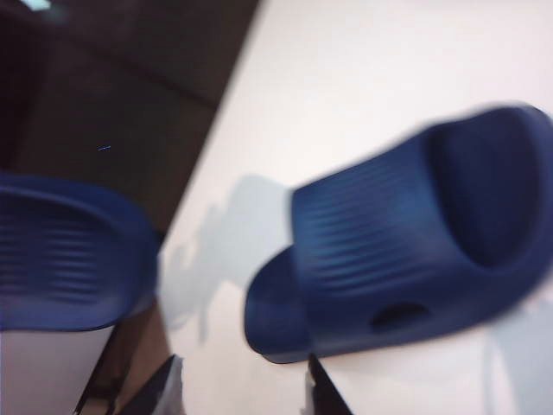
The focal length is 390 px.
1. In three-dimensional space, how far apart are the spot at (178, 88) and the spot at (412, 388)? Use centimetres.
289.1 centimetres
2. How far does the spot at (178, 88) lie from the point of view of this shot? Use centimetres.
283.6 centimetres
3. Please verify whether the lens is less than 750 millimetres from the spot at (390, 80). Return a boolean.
true
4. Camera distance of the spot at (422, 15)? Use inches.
13.1 inches
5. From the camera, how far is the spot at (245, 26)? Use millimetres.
2883 millimetres
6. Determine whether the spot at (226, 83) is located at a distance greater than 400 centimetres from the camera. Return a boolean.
false
